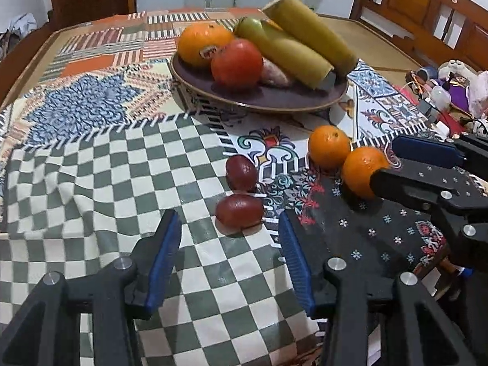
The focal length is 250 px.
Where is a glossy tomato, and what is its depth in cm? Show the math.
Position in the image: (236, 68)
Endpoints: (213, 57), (262, 70)
Apparent size = √((262 − 213)² + (70 − 57)²) = 51 px
True size ≈ 4.5 cm
Depth = focal length × true size / apparent size = 250 × 4.5 / 51 = 22.1 cm
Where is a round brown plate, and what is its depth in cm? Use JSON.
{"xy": [265, 99], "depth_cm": 23.3}
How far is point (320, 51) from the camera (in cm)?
23.5
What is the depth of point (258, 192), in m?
0.167
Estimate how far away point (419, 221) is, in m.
0.150
